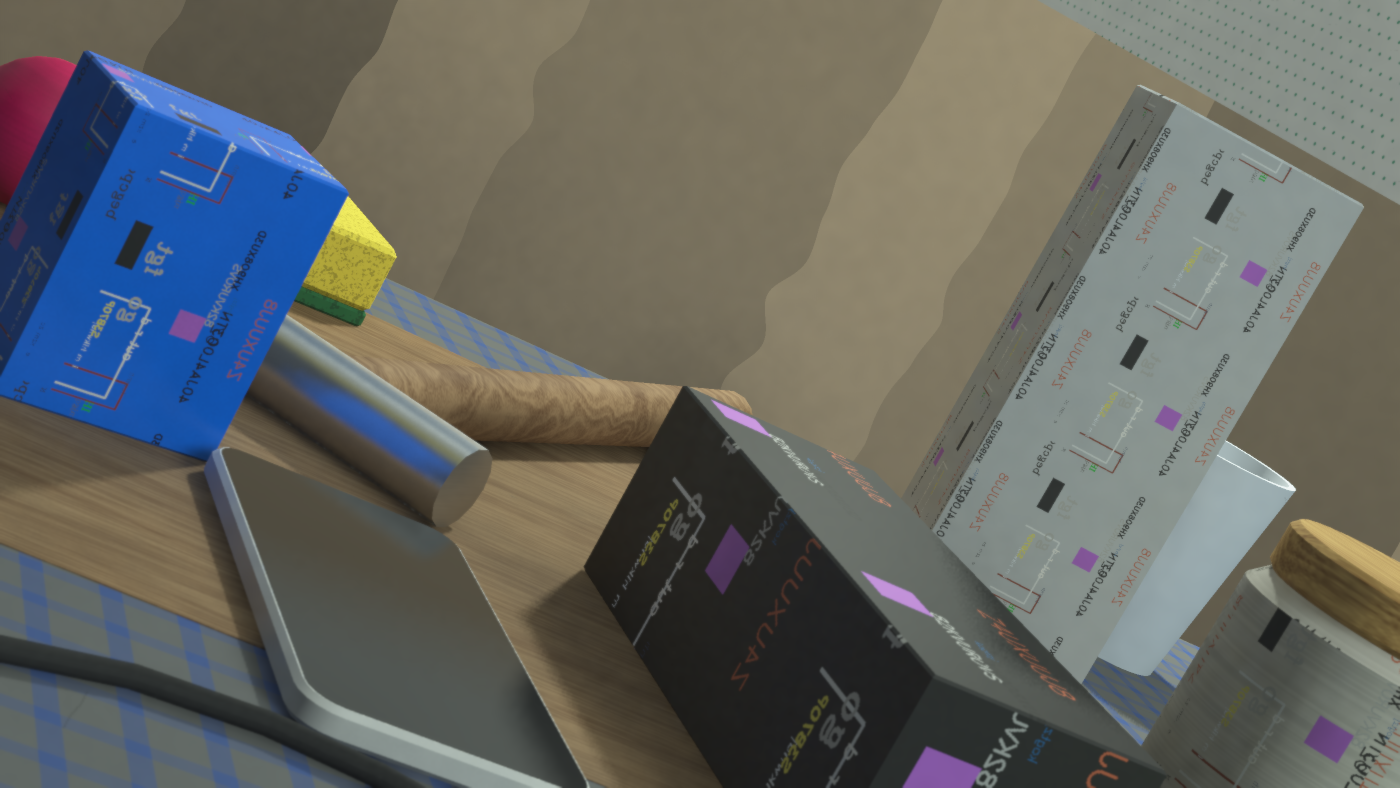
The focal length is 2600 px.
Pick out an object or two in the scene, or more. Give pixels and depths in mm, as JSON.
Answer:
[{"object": "hammer", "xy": [475, 401], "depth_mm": 844}]

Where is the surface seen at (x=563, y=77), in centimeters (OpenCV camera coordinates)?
(-6.8, -15.8, 129.8)

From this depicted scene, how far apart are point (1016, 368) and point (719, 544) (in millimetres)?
183

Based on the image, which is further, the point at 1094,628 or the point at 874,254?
the point at 874,254

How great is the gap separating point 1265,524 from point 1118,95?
370 mm

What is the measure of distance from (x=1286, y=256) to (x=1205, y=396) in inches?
2.09

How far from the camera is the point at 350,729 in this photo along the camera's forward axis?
0.56 m

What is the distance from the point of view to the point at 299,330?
781mm

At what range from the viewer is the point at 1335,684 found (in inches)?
26.46

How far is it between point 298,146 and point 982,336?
746 millimetres

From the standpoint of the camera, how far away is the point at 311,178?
2.243 ft

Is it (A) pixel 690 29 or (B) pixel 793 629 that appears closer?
(B) pixel 793 629

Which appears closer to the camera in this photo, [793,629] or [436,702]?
[436,702]

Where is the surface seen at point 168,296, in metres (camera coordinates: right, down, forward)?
(-0.139, -0.025, 0.678)

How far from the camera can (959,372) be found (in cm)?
141.5

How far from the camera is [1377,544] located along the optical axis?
153.0 cm

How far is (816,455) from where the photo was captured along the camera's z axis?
0.79 metres

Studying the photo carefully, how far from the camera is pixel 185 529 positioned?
2.119 feet
